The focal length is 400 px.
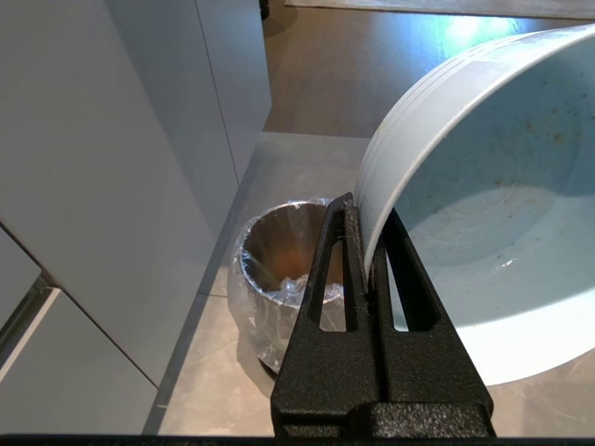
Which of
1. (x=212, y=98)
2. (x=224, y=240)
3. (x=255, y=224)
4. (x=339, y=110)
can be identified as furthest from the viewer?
(x=339, y=110)

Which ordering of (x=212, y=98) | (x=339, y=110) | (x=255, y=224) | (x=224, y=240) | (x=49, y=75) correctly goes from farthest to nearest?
(x=339, y=110), (x=224, y=240), (x=212, y=98), (x=255, y=224), (x=49, y=75)

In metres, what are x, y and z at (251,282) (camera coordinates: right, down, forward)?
(-0.062, 0.081, 0.550)

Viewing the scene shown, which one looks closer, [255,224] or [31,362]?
[31,362]

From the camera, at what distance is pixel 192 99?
665 mm

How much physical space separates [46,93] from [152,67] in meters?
0.188

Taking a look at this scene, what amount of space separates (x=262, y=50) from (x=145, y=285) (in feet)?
2.204

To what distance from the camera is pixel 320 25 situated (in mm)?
1686

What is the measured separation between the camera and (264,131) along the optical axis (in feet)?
4.007

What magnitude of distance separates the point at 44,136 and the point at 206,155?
1.208 feet

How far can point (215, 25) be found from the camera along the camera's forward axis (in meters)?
0.720

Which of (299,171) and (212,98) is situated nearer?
(212,98)

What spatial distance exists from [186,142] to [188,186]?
7.3 centimetres

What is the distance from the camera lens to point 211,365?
768 millimetres

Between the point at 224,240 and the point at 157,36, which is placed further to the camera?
the point at 224,240

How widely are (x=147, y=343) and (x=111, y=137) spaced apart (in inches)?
11.92

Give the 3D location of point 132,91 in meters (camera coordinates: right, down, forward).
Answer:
(-0.201, -0.160, 0.506)

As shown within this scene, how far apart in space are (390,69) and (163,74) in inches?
42.11

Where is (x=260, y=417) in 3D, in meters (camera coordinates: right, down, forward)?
(-0.065, 0.337, 0.696)

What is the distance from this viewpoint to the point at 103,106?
0.458 metres

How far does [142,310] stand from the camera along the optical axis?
1.909ft

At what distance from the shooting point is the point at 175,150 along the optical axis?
2.058 ft

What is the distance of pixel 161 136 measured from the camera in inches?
22.92
